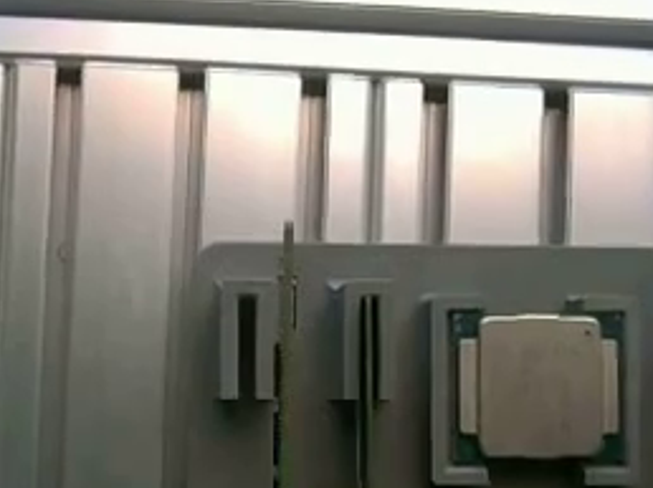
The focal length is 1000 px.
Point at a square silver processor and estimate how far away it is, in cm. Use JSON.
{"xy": [545, 383], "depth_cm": 30.2}
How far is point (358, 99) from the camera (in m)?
0.325
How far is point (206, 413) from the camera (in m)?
0.316
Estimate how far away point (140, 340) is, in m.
0.319
